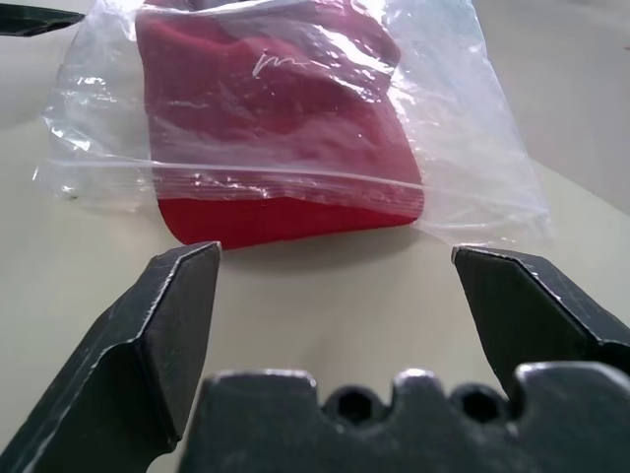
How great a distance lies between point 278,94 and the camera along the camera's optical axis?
0.169 meters

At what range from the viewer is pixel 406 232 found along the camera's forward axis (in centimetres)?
18.3

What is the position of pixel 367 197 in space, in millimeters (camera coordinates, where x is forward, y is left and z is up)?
(169, -25, 17)

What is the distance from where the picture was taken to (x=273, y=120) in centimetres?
17.3

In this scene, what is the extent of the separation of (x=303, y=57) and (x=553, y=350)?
0.519ft

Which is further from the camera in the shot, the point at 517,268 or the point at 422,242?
the point at 422,242

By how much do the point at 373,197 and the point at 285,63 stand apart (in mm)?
70

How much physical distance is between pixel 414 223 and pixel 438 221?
0.012m

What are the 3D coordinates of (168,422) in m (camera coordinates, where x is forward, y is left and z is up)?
(0.063, 0.023, -0.031)

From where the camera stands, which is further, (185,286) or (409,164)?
(409,164)

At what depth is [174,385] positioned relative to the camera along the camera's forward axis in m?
0.066

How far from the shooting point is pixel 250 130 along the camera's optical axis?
173 millimetres

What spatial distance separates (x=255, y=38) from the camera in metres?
0.186

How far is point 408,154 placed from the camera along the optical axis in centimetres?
18.0

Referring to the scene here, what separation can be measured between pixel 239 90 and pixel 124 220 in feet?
0.270

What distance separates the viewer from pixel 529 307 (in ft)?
0.234
